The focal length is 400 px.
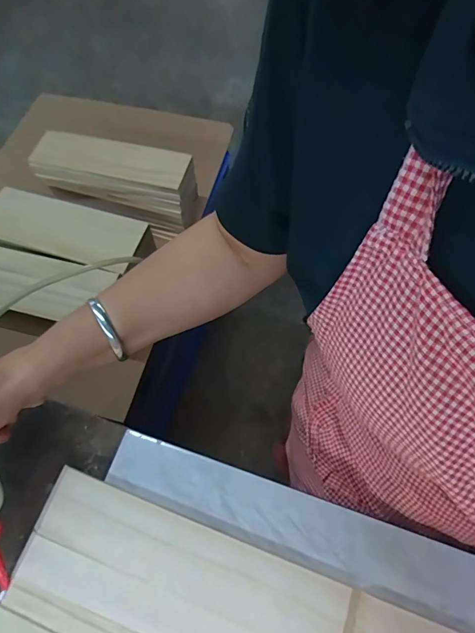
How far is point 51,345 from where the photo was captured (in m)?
0.320

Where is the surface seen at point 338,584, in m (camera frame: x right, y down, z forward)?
(0.083, 0.219, 0.323)

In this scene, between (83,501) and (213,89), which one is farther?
(213,89)

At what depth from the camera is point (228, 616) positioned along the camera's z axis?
310mm

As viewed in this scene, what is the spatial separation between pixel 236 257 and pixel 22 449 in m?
0.279

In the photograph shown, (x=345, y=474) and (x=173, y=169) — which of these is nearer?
(x=345, y=474)

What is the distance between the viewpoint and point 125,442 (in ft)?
1.229

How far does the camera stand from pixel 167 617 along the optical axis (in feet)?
1.026

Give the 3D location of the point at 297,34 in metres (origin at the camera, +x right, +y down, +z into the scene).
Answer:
(0.027, -0.125, 0.182)

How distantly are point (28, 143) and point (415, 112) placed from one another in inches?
37.26

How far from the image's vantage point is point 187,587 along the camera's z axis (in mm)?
319

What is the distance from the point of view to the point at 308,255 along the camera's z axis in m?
0.251

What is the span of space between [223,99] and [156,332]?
1443mm

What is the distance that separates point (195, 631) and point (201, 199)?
0.706 m

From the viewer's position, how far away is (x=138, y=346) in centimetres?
35.2

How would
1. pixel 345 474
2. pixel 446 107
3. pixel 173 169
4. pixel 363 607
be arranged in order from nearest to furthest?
1. pixel 446 107
2. pixel 363 607
3. pixel 345 474
4. pixel 173 169

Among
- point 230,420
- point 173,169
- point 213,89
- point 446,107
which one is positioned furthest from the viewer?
point 213,89

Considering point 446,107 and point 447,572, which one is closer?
point 446,107

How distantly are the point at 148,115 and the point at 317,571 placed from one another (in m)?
0.974

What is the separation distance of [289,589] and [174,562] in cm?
9.6

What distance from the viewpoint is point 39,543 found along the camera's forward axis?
335 mm

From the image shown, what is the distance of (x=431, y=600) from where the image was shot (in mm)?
324

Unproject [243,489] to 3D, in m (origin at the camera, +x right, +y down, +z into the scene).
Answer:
(0.006, 0.158, 0.361)
